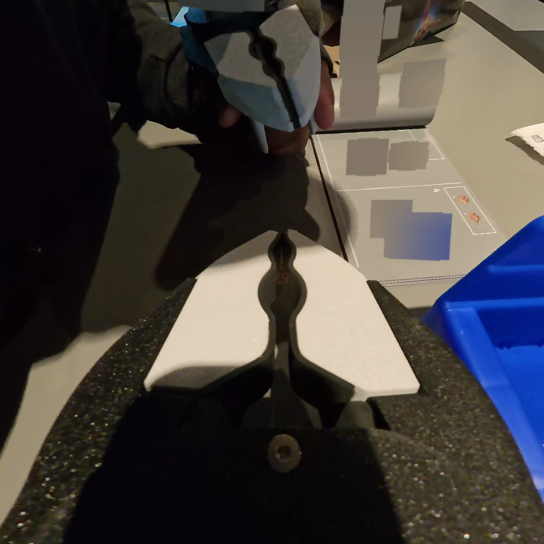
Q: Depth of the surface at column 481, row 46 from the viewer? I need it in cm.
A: 42.9 centimetres
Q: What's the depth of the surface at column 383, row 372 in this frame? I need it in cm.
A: 6.8 centimetres
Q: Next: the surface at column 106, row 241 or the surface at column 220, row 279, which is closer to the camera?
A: the surface at column 220, row 279
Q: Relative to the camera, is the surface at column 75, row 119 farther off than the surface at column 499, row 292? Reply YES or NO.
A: YES
